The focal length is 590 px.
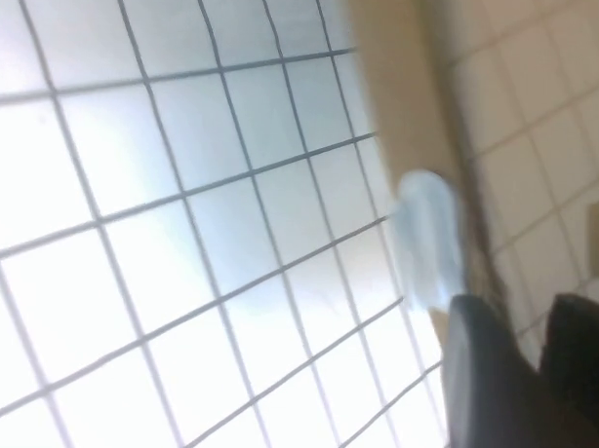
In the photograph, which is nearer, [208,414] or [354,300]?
[208,414]

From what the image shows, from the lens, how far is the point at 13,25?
0.712ft

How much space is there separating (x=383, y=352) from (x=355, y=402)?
36mm

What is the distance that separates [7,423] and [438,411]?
25.2 cm

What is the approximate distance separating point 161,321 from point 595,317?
18.1 centimetres

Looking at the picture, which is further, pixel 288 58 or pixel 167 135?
pixel 288 58

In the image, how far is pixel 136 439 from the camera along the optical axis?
23.2cm

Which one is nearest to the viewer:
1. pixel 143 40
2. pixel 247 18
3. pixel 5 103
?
pixel 5 103

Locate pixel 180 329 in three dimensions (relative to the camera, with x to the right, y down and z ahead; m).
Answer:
(-0.051, 0.045, 0.251)

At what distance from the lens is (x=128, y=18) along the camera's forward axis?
0.824 feet

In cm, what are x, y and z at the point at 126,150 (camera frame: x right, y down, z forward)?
(-7.1, -3.0, 24.3)

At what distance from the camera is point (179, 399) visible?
0.809 feet

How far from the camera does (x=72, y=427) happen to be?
21.6 cm

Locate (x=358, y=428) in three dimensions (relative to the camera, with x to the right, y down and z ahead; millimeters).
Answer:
(31, 109, 316)

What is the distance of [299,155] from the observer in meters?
0.31

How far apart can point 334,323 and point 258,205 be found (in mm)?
78

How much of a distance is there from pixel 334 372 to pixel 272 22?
0.612 ft

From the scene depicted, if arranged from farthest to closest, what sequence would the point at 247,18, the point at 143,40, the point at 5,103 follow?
the point at 247,18
the point at 143,40
the point at 5,103

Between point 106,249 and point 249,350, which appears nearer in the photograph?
point 106,249

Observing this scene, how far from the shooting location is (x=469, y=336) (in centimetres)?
9.7

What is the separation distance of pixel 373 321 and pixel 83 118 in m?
0.19

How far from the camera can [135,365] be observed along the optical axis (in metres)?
0.23

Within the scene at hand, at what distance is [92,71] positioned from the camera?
0.24 m
